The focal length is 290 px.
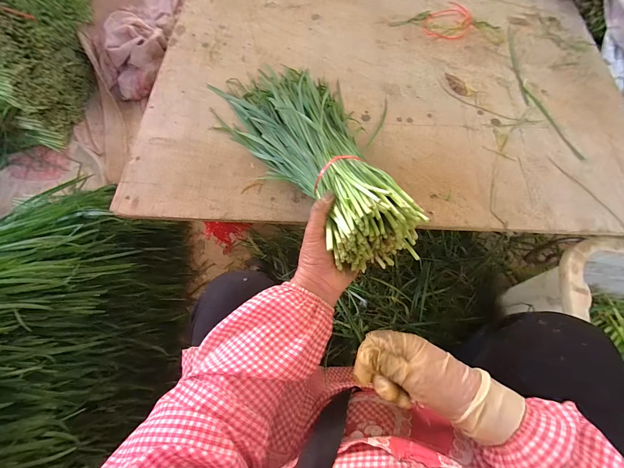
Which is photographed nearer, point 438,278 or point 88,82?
point 438,278

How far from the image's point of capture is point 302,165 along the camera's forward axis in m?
0.406

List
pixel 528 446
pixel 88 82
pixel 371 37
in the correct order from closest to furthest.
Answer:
pixel 528 446
pixel 371 37
pixel 88 82

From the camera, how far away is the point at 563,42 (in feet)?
1.994

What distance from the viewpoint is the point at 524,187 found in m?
0.482

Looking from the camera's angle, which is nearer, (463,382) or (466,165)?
(463,382)

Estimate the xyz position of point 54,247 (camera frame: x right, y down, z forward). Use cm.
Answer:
(-50.7, 2.6, 57.2)

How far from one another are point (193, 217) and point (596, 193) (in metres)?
0.656

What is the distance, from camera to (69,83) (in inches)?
37.82

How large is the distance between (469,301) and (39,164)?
1354 mm

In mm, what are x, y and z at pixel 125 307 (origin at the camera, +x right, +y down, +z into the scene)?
(-400, 159, 624)

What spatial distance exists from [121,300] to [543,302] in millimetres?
827

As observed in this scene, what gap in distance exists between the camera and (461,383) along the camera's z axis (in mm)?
258

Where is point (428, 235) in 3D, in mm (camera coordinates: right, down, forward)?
(273, 4, 678)

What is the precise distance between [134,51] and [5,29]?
317 mm

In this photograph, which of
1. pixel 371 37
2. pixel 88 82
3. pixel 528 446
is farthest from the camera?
pixel 88 82

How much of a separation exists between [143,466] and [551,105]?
31.09 inches

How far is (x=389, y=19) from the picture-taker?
66.0 cm

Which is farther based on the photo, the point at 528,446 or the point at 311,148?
the point at 311,148

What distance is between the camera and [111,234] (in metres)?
0.646

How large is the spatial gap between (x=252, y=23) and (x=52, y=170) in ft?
2.742

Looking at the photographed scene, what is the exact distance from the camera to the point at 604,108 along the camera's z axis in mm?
531

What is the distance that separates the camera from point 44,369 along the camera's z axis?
453 millimetres
